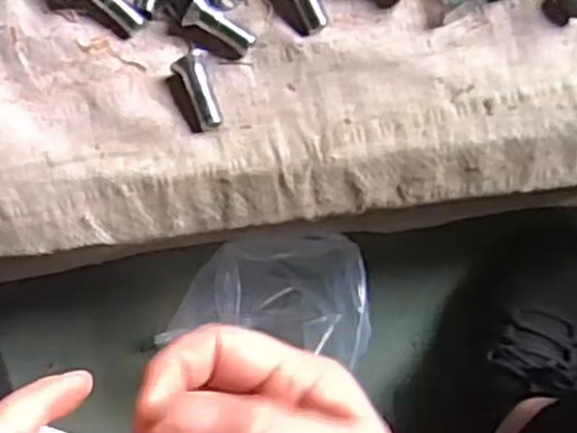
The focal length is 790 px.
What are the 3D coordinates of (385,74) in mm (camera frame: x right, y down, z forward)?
(43, -66, 391)

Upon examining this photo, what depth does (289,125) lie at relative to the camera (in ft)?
1.266

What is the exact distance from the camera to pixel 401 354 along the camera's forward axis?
27.06 inches

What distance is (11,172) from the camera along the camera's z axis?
1.202 feet

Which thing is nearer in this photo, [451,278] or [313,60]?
[313,60]

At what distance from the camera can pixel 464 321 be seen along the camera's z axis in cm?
69.0

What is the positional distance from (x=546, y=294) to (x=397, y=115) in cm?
34.1

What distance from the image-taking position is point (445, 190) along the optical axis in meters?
0.419

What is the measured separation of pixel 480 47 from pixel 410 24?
0.034 m

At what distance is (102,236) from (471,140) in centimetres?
18.4

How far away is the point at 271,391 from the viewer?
0.256 meters

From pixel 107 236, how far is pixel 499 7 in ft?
0.715

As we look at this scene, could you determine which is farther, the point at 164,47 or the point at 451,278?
the point at 451,278

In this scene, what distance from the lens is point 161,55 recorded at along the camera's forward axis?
0.390 metres

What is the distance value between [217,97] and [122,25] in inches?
2.30

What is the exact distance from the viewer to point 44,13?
38.7cm

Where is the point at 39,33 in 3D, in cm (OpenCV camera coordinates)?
(-12.4, -9.1, 38.3)

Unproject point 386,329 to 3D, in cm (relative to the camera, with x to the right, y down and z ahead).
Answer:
(7.7, 9.4, 67.9)

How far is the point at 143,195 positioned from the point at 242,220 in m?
0.054

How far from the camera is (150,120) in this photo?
38.1 centimetres
